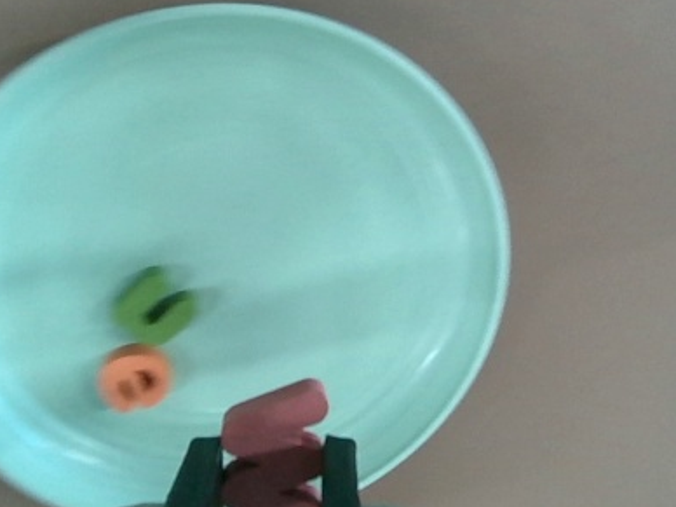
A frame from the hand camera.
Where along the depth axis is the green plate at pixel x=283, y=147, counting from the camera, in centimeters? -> 22.9 cm from the camera.
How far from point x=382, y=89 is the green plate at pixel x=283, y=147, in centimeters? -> Looks like 3.9 cm.
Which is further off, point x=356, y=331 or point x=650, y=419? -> That's point x=650, y=419.
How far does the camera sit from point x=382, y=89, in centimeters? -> The camera is 22.0 cm from point x=382, y=89.
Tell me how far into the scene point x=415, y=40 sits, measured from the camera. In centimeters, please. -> Looks like 23.1 cm.
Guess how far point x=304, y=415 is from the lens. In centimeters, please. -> Estimated at 15.1 cm.
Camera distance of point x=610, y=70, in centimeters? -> Its depth is about 25.3 cm.
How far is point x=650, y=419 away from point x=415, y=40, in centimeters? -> 22.4 cm or so.
